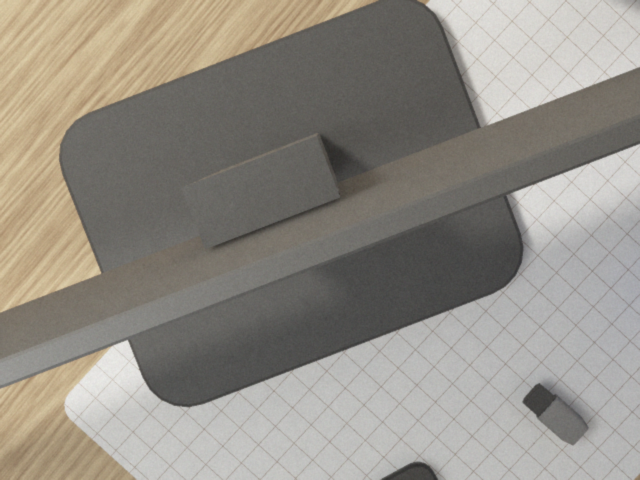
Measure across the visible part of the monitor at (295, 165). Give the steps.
Actual span ≈ 16.9 cm
Opposite edges: (251, 49), (363, 342)
Span in the image = √((363 − 251)² + (342 − 49)²) = 314 px
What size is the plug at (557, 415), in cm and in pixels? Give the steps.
Actual span ≈ 3.7 cm
Opposite edges: (530, 392), (581, 436)
Span in the image = √((581 − 530)² + (436 − 392)²) = 67 px
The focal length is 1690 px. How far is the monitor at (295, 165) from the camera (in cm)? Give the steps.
Depth = focal length × actual span ÷ span in the image = 1690 × 16.9 ÷ 314 = 91.0 cm
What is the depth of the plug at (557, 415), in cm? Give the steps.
Depth = focal length × actual span ÷ span in the image = 1690 × 3.7 ÷ 67 = 93.3 cm
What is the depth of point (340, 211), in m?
0.572
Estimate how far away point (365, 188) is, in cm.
66.7
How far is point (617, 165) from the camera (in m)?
0.918
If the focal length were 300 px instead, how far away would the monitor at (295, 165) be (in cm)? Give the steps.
Depth = focal length × actual span ÷ span in the image = 300 × 16.9 ÷ 314 = 16.1 cm
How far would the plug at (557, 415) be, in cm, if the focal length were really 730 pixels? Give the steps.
Depth = focal length × actual span ÷ span in the image = 730 × 3.7 ÷ 67 = 40.3 cm
